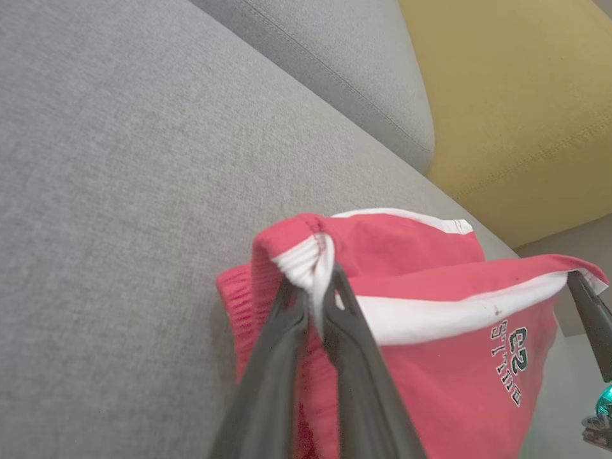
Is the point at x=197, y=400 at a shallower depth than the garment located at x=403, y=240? Yes
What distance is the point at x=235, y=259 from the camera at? Approximately 15.4 cm
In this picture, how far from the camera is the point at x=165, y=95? Approximately 17.3 cm
